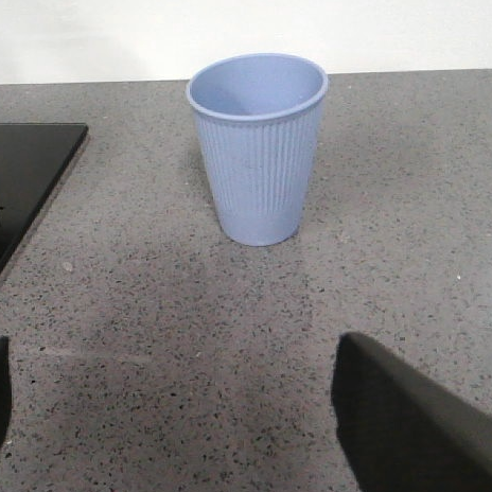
The breadth of the pale blue ribbed cup is about 6.7 cm.
Lengthwise, the pale blue ribbed cup comes in at around 11.9 cm.
